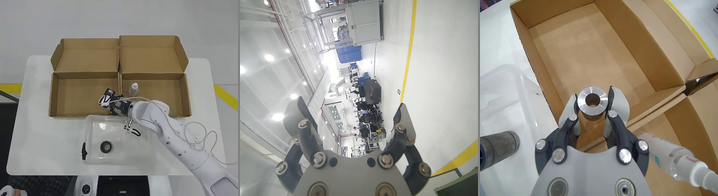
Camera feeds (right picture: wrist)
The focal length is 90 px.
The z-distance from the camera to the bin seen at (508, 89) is 15 cm.
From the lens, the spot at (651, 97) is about 18 cm away.
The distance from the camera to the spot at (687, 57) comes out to 23 cm.
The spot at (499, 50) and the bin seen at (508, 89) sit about 17 cm from each other.
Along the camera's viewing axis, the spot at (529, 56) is 15 cm out.
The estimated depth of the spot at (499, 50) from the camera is 22 cm.
